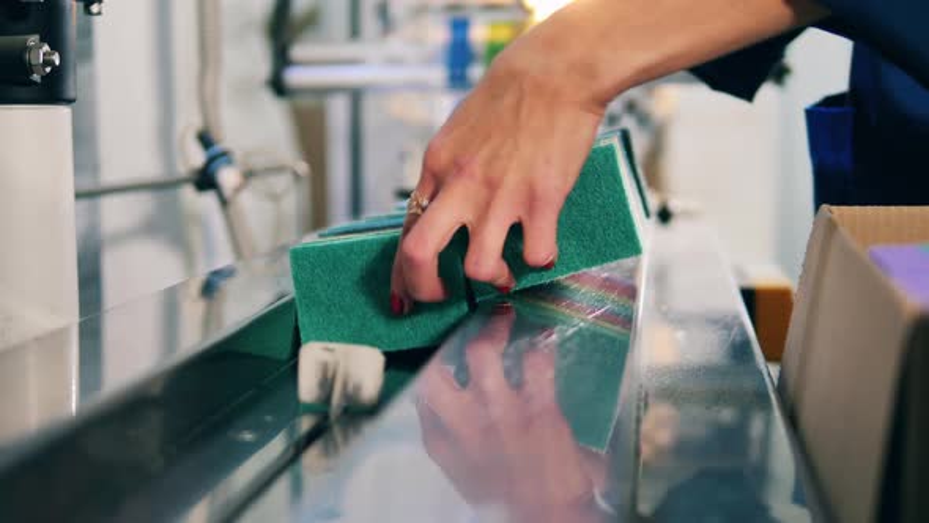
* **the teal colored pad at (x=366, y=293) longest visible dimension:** 90 millimeters.
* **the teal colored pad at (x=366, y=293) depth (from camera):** 691 millimeters.
